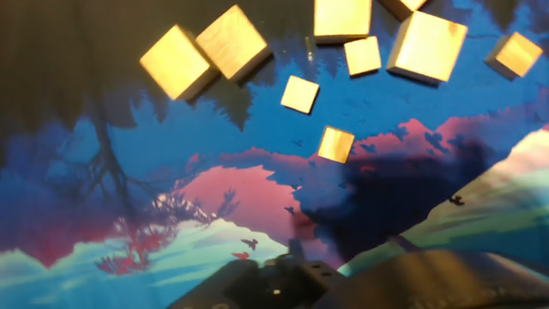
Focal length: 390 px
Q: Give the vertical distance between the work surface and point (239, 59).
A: It's 4.9 cm up.
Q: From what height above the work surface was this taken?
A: It's 41.7 cm up.
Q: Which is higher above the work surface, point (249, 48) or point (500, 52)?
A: Point (249, 48) is higher.
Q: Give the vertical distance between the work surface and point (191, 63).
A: It's 4.8 cm up.
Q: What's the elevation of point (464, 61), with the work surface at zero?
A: Its height is 0.0 cm.
